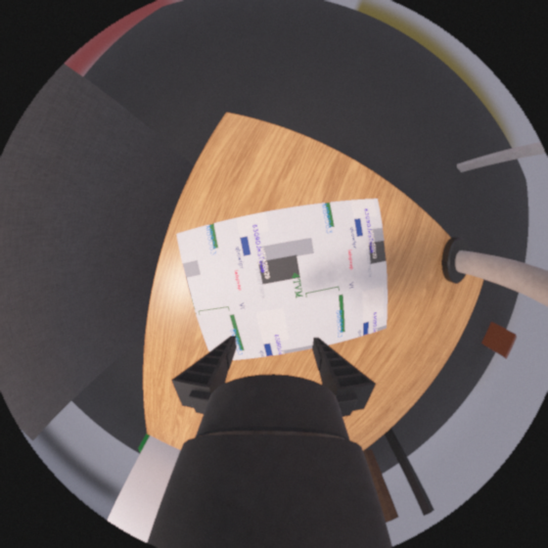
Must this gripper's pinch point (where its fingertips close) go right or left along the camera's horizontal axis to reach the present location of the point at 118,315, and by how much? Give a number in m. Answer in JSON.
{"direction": "left", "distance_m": 0.603}

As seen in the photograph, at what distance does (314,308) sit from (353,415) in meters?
0.304

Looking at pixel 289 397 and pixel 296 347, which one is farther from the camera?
pixel 296 347

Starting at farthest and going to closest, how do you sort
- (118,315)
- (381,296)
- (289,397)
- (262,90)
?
(262,90) → (118,315) → (381,296) → (289,397)

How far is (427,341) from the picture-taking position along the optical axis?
275mm

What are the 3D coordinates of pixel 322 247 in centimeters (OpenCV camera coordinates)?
(6.5, -3.6, 24.1)

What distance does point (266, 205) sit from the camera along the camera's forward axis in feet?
0.758

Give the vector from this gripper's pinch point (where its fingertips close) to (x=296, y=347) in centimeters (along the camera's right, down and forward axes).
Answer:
(3.5, 5.6, 12.1)

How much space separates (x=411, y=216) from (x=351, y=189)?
0.116m

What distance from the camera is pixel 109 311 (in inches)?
18.20

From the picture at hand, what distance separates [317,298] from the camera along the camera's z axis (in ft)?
0.833

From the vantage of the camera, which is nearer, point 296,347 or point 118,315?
point 296,347

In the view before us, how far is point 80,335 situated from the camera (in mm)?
322

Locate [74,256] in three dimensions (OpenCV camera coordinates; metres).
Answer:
(-0.492, -0.042, 0.264)

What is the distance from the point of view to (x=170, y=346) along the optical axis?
0.269m

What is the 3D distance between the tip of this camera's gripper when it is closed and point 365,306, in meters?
0.178

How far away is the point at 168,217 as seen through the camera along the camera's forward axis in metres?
0.668

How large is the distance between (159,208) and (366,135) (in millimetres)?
1328

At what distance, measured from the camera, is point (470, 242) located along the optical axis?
3.411 feet

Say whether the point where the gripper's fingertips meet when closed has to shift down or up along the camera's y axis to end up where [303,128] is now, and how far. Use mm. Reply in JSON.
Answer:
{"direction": "up", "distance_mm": 986}

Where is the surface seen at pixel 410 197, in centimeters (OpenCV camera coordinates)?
(97.5, -54.9, 99.0)

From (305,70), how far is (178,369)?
1886 millimetres

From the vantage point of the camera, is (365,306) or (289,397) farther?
(365,306)

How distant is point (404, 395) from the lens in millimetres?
304

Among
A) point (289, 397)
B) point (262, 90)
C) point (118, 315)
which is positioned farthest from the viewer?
point (262, 90)

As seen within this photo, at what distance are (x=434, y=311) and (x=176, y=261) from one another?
469 millimetres

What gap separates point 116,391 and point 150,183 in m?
2.459
